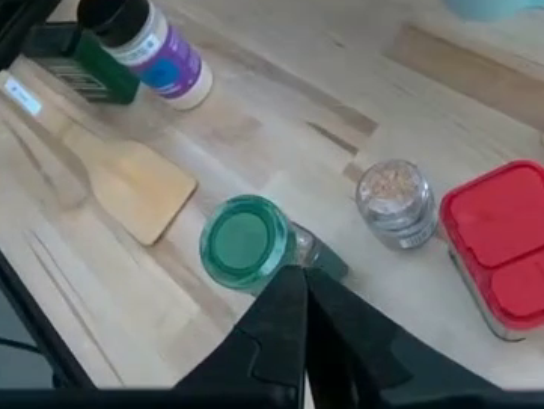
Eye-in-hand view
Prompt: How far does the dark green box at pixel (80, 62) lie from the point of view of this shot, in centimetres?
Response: 38.0 centimetres

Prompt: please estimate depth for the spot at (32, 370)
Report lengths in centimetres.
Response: 132.5 centimetres

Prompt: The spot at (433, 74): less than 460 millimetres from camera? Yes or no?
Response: yes

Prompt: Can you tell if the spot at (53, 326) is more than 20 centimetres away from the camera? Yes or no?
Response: yes

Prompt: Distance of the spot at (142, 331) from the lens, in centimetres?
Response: 35.5 centimetres

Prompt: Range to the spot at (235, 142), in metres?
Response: 0.379 metres

